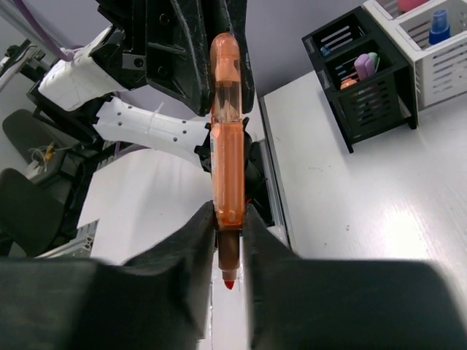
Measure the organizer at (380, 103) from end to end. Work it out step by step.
Physical size ≈ 20.8 cm
Opposite edges: (341, 16), (388, 129)
Size in pixels = sqrt((388 - 341)^2 + (129 - 16)^2) = 122 px
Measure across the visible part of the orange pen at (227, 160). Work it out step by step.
Physical size ≈ 1.4 cm
Opposite edges: (212, 161), (244, 160)
Size in pixels = sqrt((244 - 212)^2 + (161 - 160)^2) = 32 px
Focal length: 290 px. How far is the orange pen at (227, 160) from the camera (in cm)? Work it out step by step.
Depth = focal length * physical size / size in pixels = 290 * 1.4 / 32 = 12.7 cm
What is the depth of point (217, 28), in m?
0.148
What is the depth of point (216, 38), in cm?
12.7
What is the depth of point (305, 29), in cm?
62.9
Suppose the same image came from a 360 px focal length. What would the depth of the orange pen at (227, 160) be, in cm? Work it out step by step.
Depth = focal length * physical size / size in pixels = 360 * 1.4 / 32 = 15.7 cm
